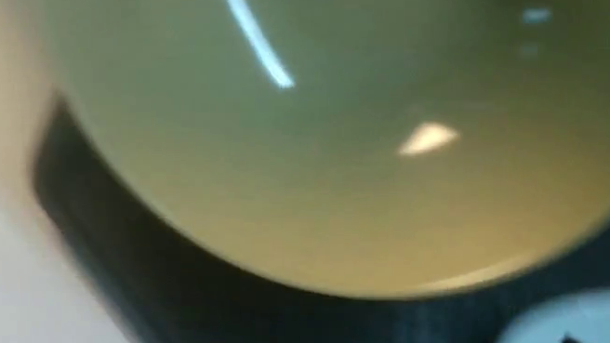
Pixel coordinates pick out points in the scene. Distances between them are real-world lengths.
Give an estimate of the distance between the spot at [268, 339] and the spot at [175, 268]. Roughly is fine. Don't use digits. Two inches.
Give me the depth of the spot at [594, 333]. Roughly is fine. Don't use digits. Sixteen inches.
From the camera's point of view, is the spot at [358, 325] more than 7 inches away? Yes.
